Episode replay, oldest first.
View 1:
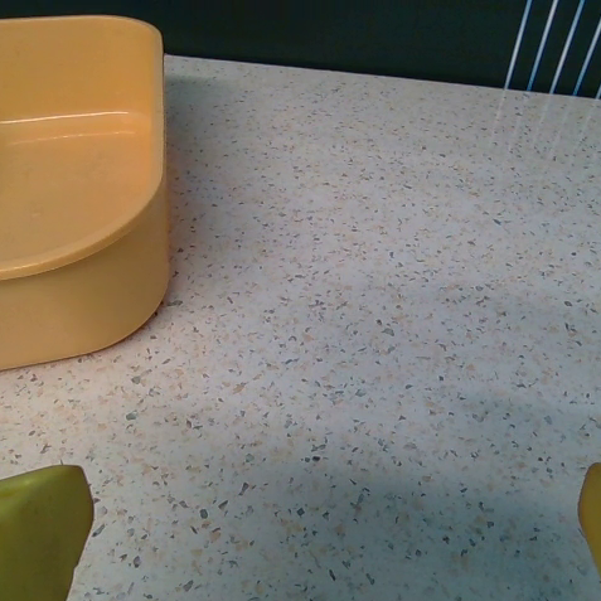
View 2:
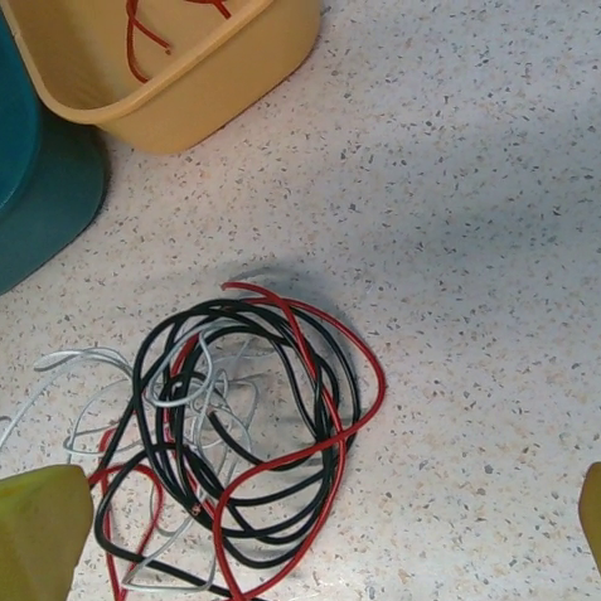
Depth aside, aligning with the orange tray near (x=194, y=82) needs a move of 6.7 centimeters to the left and 6.5 centimeters up.
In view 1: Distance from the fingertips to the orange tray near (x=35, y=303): 12.8 centimeters.
